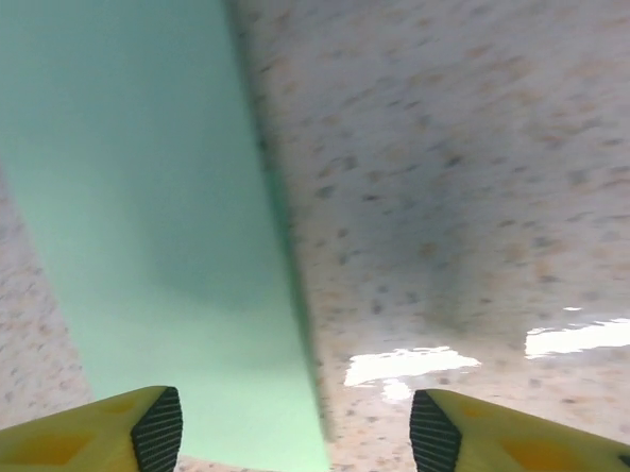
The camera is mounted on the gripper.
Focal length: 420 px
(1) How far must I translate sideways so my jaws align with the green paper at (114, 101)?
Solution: 0.054 meters to the left
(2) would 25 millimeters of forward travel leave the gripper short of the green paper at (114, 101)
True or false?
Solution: true
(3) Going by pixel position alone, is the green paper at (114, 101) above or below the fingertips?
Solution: above
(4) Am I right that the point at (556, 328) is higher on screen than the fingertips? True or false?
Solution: true
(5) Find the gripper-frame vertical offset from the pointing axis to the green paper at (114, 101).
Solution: 0.058 meters up
